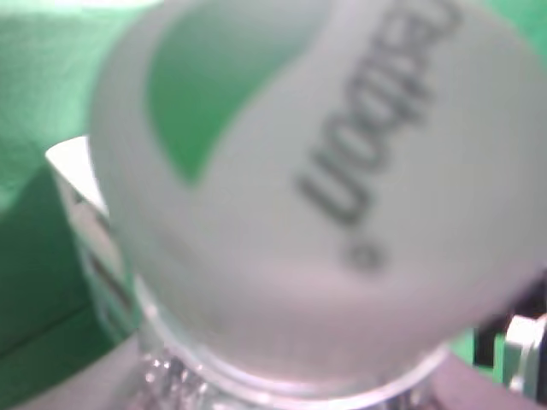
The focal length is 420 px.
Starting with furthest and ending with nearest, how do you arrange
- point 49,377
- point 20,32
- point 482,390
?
1. point 49,377
2. point 20,32
3. point 482,390

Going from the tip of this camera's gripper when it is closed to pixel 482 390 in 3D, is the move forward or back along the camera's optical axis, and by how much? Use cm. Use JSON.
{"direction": "back", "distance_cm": 5.5}

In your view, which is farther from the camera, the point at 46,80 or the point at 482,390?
the point at 46,80

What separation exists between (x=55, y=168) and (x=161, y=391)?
524 mm

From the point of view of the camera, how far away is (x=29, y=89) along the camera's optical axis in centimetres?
48.5

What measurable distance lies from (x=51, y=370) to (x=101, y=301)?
113 millimetres

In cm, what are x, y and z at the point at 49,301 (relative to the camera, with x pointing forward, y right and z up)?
(63.0, -33.2, -16.5)

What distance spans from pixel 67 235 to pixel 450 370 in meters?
0.619

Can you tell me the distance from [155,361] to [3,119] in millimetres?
509

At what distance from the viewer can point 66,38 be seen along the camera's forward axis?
19.17 inches

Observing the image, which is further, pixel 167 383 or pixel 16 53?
pixel 16 53

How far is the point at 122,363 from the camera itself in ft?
0.238

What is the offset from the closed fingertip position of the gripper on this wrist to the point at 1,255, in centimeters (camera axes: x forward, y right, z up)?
(42.5, -35.2, -5.2)

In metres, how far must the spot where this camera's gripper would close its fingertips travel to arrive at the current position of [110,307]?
0.586

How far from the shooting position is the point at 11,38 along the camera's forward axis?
45.1 centimetres

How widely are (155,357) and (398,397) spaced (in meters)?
0.041

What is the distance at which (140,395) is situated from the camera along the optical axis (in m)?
0.063

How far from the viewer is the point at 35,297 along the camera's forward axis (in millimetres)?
610

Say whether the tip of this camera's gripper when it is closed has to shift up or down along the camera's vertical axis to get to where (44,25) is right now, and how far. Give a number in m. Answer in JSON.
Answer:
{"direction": "up", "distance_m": 0.214}

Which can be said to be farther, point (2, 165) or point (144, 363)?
point (2, 165)

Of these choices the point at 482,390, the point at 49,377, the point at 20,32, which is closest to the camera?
the point at 482,390

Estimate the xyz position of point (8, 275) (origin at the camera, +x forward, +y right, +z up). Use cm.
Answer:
(56.4, -35.2, -11.2)

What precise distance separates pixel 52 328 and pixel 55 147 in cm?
29.7

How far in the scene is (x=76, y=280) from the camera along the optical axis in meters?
0.646

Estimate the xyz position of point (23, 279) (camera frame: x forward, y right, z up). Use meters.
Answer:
(0.583, -0.343, -0.122)

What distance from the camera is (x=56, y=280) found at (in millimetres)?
621

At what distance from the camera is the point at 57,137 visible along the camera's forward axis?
1.742 ft
